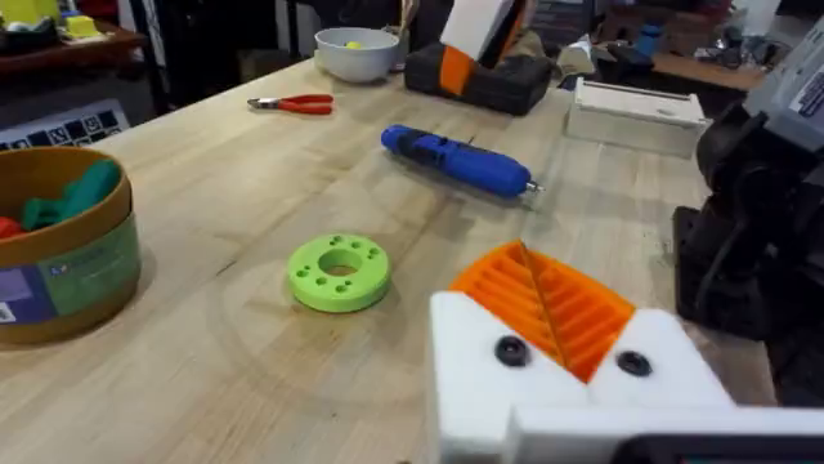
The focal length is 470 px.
[request] Would the screwdriver at column 473, row 165 go between two walls 7 cm apart? Return a boolean.
[reply] true
[request] longest dimension the screwdriver at column 473, row 165
In cm, please.
[reply] around 21.9 cm
[request] Ranking the screwdriver at column 473, row 165 and the white bowl at column 358, row 65 by distance from the camera, which comes out farther?
[reply] The white bowl lies farther out.
